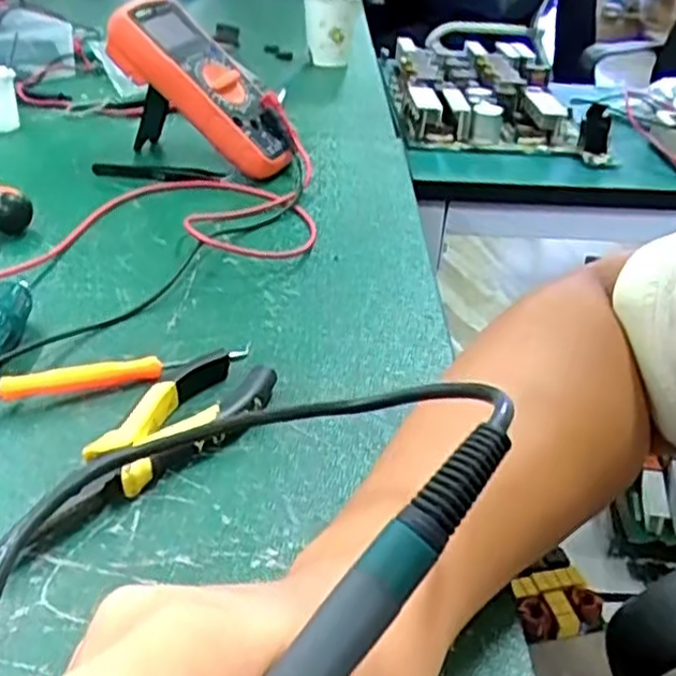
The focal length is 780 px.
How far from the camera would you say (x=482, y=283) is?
82.07 inches

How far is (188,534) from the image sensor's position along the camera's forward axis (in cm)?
32.0

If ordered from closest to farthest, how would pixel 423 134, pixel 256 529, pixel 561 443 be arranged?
pixel 561 443, pixel 256 529, pixel 423 134

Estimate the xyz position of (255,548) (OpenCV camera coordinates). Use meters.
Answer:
(-0.033, 0.085, 0.316)

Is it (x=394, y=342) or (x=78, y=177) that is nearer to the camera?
(x=394, y=342)

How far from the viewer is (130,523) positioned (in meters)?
0.323

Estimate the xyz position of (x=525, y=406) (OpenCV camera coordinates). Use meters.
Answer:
(0.072, 0.026, 0.302)

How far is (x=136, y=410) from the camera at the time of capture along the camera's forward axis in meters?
0.359

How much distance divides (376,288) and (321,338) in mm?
67

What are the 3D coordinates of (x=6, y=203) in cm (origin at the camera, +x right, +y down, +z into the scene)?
(-22.3, -9.1, 52.1)

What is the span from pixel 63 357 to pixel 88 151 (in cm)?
29.1

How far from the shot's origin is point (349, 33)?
0.926 meters

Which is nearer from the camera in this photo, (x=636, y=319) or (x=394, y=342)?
(x=636, y=319)

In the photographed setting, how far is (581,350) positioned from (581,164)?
46.0 cm

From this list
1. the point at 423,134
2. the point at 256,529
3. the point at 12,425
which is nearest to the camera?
the point at 256,529

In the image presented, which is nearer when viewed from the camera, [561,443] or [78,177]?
[561,443]

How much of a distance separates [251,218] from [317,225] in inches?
1.89

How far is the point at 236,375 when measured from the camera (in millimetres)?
412

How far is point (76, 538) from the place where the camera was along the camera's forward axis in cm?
31.5

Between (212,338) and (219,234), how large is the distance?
0.409 feet

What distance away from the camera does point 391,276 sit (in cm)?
51.4

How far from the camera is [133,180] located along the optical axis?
2.017 ft

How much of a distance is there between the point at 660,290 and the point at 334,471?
0.161 m
